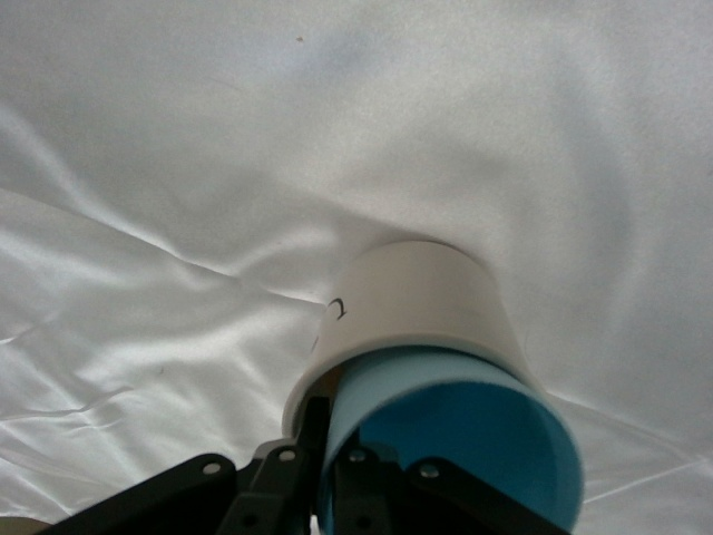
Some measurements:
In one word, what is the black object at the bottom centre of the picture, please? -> Gripper
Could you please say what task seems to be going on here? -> The robot seems to be nesting a blue cup with a white one.
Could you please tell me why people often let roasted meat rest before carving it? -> Resting helps the meat keep more of its juices when it is cut.
which one closer to camera, the surface at (52, 443) or the blue cup at (469, 435)? -> The blue cup at (469, 435)
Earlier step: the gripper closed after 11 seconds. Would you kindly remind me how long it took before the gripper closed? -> 11 seconds
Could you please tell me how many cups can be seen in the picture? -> There are two cups in the picture.
What distance separates the surface at (186, 118) from the camera? -> 19.0 centimeters
